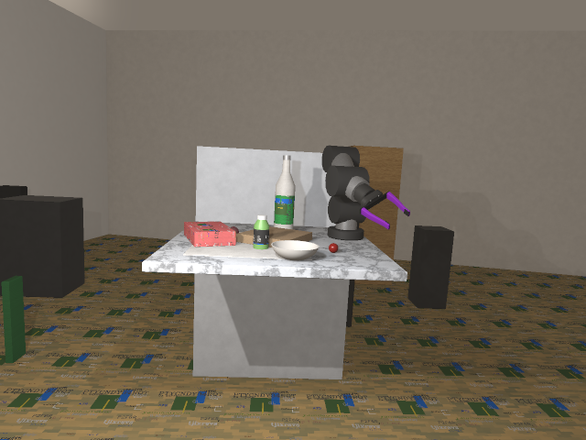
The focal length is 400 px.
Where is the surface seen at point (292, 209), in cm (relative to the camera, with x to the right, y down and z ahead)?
(-0.2, -4.0, 154.6)

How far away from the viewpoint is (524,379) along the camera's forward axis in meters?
2.09

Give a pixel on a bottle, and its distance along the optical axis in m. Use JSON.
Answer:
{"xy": [285, 197], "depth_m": 1.522}

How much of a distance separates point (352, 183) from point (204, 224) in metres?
0.53

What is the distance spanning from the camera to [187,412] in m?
1.68

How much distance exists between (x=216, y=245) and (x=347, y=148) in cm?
65.7

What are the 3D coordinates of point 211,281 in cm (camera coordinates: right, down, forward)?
(-38.1, 29.1, 189.4)

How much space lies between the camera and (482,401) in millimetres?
1877

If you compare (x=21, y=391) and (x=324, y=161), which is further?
(x=21, y=391)

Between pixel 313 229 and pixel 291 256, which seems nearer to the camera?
pixel 291 256

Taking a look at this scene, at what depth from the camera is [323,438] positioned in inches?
61.55

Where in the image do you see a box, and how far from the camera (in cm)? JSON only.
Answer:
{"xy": [209, 234], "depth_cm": 126.8}

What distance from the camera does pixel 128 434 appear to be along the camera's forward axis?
153.1 cm

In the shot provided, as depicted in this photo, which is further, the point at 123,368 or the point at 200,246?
the point at 123,368

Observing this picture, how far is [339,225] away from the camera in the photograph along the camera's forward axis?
153.8cm

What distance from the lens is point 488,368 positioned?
2185mm

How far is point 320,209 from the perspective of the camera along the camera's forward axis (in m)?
1.87

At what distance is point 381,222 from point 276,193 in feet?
1.50

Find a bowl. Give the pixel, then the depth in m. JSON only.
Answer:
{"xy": [295, 246], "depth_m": 1.238}

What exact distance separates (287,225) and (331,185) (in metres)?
0.26
